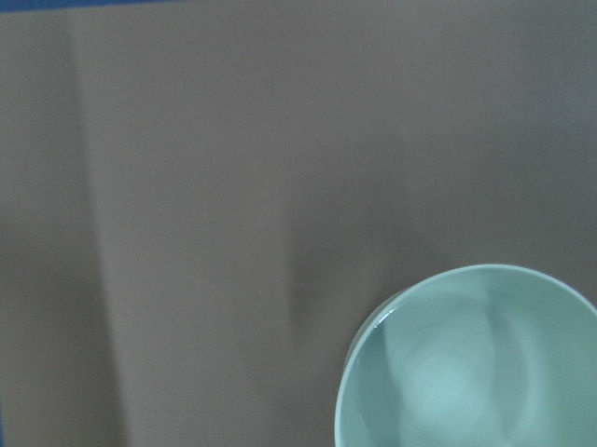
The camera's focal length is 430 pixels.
camera depth of the point at [78, 135]: 19.6 centimetres
the point at [535, 105] depth (from camera): 21.6 centimetres
straight-line distance the point at [78, 135] to the point at [535, 105]: 21.9 centimetres
true distance the point at [1, 321] to the point at [433, 144]: 21.4 centimetres
the point at [1, 321] z distance from camera: 19.1 centimetres
the point at [569, 372] depth (from camera): 19.2 centimetres
distance from camera to the point at [433, 144]: 21.1 centimetres
